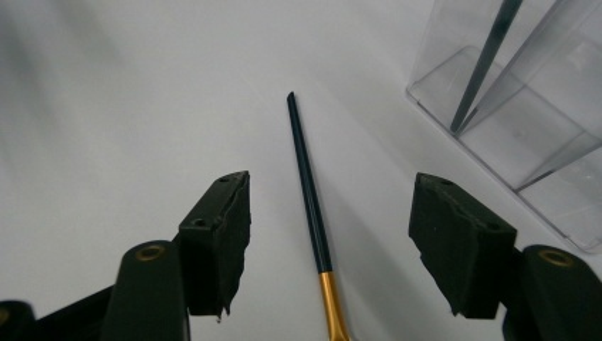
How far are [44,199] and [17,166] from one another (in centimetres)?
3.7

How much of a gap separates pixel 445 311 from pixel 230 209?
0.400 ft

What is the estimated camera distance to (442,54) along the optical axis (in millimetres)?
162

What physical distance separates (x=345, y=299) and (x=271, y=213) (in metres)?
0.058

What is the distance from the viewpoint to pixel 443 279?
0.262 ft

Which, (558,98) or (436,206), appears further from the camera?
(558,98)

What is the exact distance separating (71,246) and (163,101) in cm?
10.5

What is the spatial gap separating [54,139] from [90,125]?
2.6 centimetres

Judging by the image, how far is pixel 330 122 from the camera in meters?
0.189

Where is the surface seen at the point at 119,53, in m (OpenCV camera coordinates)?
(-0.137, -0.089, 0.233)

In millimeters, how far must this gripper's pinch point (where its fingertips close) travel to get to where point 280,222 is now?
64

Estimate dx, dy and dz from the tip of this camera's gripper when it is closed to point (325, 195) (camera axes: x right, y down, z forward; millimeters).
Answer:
(5, 7, 59)

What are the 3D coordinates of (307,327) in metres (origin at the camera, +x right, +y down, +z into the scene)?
(0.003, 0.076, 0.148)

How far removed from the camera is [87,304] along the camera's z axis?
0.198 feet

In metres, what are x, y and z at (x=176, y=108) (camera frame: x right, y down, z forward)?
(-0.083, -0.041, 0.207)

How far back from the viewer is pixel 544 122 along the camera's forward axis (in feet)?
0.442

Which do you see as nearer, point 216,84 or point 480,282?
point 480,282

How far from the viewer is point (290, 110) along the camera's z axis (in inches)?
7.53

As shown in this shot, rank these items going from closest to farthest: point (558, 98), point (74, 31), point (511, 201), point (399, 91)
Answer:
1. point (558, 98)
2. point (511, 201)
3. point (399, 91)
4. point (74, 31)

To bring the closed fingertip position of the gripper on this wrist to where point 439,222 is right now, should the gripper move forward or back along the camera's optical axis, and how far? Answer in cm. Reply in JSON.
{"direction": "back", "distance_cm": 3.0}

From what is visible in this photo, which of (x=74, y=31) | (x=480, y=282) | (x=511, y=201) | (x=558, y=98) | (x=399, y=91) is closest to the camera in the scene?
(x=480, y=282)

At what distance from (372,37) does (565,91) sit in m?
0.119

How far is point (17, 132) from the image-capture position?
21.5 cm

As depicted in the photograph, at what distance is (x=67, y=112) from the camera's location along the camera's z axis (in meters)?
0.217

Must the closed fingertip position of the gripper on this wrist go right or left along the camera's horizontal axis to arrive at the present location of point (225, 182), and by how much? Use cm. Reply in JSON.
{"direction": "left", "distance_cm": 3.1}

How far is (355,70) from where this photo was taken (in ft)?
0.659

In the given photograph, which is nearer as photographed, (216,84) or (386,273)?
(386,273)
